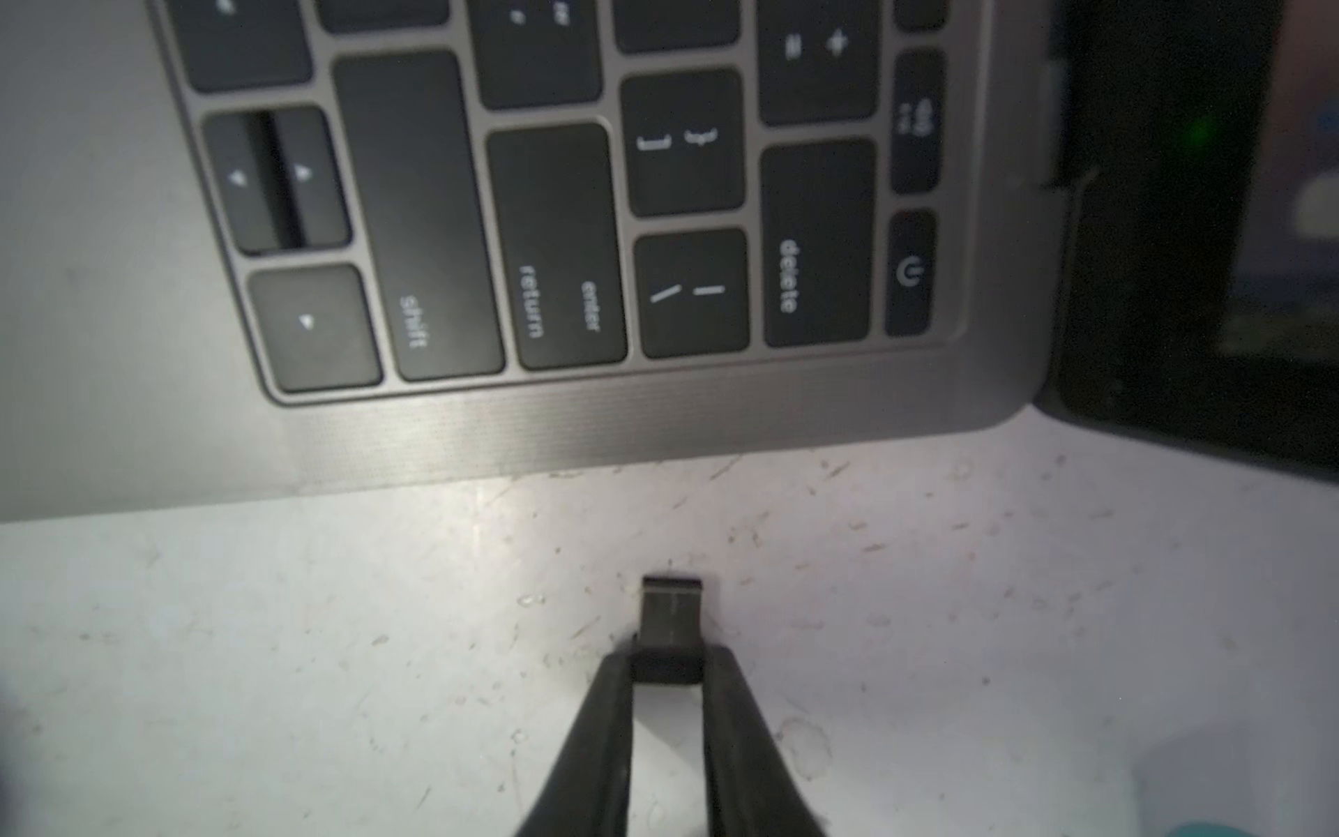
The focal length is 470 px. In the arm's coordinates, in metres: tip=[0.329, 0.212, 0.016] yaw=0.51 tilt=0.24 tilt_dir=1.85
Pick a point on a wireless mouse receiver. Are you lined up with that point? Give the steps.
Wireless mouse receiver: at (671, 616)
Where the gripper would land: (664, 676)
Gap right in the image: about 0.001 m
Gap up in the image: about 0.012 m
Image right, in the arm's axes = (cos(yaw), sin(yaw)) = (cos(0.51), sin(0.51)) = (0.873, 0.488)
Image up, in the arm's axes = (-sin(yaw), cos(yaw)) = (-0.488, 0.873)
Move = gap right * image right + gap up * image up = 0.001 * (0.873, 0.488) + 0.012 * (-0.488, 0.873) = (-0.005, 0.011) m
Target = tip + move = (0.329, 0.212) + (-0.005, 0.011) = (0.324, 0.223) m
Length of the move = sqrt((-0.005)^2 + 0.011^2) = 0.012 m
Lined up (within 0.02 m)? 0.012 < 0.02, so yes
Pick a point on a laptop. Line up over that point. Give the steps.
Laptop: at (508, 427)
Where the gripper would land: (664, 676)
Gap right in the image: about -0.026 m
Gap up in the image: about 0.050 m
Image right, in the arm's axes = (cos(yaw), sin(yaw)) = (cos(0.51), sin(0.51)) = (0.873, 0.488)
Image up, in the arm's axes = (-sin(yaw), cos(yaw)) = (-0.488, 0.873)
Move = gap right * image right + gap up * image up = -0.026 * (0.873, 0.488) + 0.050 * (-0.488, 0.873) = (-0.047, 0.031) m
Target = tip + move = (0.329, 0.212) + (-0.047, 0.031) = (0.282, 0.243) m
Length of the move = sqrt((-0.047)^2 + 0.031^2) = 0.056 m
Lined up to begin with (within 0.02 m)? 0.056 >= 0.02, so no
